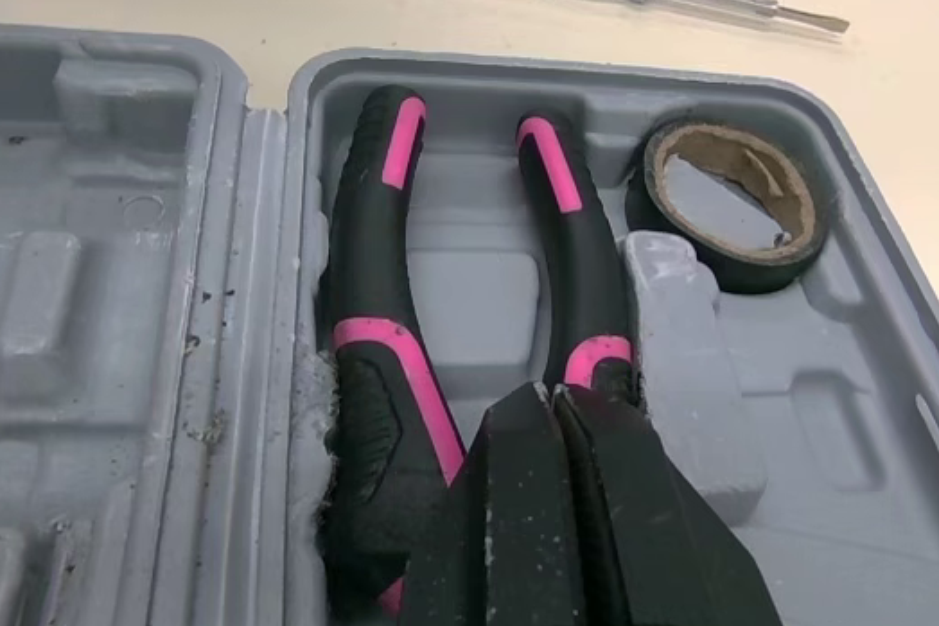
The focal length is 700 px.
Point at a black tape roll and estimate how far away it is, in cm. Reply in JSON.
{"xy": [726, 151], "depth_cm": 15.6}
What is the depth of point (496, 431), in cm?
8.1
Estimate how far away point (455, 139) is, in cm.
15.2
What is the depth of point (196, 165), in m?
0.12
